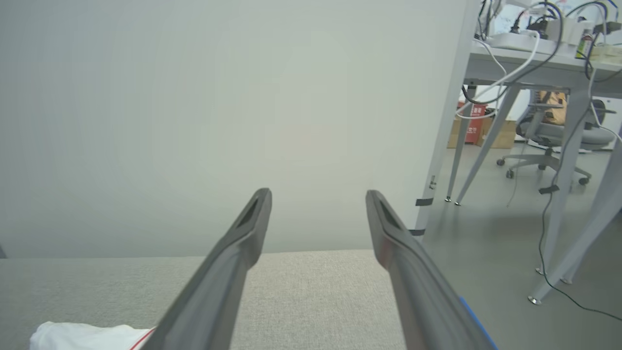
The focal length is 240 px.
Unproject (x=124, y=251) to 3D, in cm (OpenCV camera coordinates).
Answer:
(-48.9, 20.4, 61.4)

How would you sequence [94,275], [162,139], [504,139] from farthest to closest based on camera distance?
[504,139] > [162,139] > [94,275]

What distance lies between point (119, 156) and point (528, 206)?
2.063 metres

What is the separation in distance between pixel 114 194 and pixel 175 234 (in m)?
0.167

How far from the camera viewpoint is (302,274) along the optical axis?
0.383 metres

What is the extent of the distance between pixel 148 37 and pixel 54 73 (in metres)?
0.220

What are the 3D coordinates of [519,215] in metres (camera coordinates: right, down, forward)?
(1.227, 0.245, 1.366)

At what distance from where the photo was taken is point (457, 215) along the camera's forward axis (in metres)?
1.399

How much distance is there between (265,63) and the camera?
1.521ft

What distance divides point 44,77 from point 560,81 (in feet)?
4.312

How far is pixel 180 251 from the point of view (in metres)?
0.617

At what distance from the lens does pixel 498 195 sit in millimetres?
1637

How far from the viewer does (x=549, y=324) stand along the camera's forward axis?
723 millimetres

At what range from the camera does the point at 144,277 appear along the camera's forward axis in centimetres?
36.1

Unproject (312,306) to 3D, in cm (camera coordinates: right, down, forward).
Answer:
(0.2, 18.0, 32.2)

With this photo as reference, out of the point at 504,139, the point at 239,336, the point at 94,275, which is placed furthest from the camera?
the point at 504,139

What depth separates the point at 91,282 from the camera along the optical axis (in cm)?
34.0

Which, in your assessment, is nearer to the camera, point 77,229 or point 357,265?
point 357,265

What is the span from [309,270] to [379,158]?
29.6 cm

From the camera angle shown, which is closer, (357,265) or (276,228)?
(357,265)

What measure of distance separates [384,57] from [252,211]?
479 millimetres

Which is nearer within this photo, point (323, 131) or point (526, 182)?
point (323, 131)

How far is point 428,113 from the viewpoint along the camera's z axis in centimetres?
51.5
